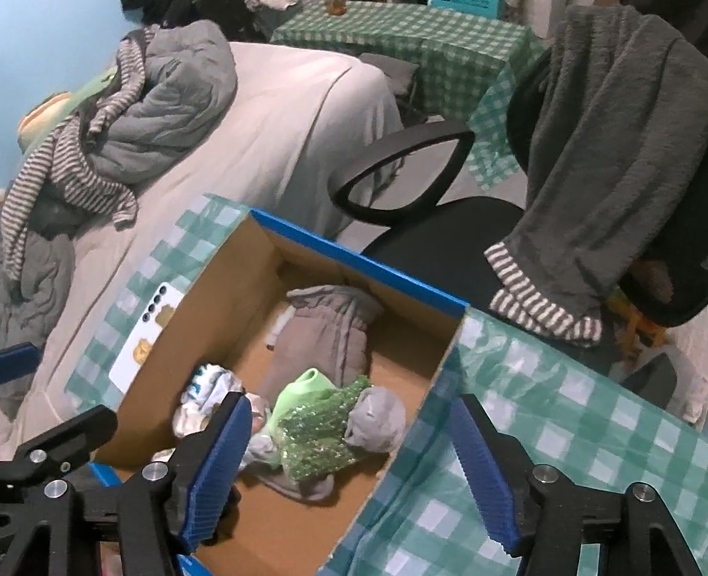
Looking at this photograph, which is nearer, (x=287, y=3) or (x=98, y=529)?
(x=98, y=529)

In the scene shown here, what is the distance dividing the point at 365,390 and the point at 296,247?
15.3cm

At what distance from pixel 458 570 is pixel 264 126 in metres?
1.07

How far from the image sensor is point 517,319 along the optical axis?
0.57 meters

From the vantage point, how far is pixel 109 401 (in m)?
0.40

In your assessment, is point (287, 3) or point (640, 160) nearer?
point (640, 160)

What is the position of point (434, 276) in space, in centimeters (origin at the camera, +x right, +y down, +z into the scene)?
(14.3, -2.2, 64.1)

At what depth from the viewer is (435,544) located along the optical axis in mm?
278

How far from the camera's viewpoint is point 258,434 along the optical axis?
29.8 centimetres

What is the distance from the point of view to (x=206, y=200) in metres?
0.52

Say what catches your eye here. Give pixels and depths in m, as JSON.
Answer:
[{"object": "grey sock", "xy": [377, 420], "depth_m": 0.276}, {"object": "long grey garment", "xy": [324, 334], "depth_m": 0.333}]

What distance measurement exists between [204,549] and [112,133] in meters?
1.08

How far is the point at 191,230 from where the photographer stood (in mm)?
495

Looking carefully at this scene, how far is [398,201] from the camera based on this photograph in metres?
1.32

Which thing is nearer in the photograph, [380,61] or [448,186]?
[448,186]

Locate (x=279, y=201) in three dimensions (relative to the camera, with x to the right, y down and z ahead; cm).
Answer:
(-20.2, -23.7, 96.5)

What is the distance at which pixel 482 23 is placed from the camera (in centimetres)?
123.4

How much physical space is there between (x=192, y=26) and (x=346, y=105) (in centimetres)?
77.1
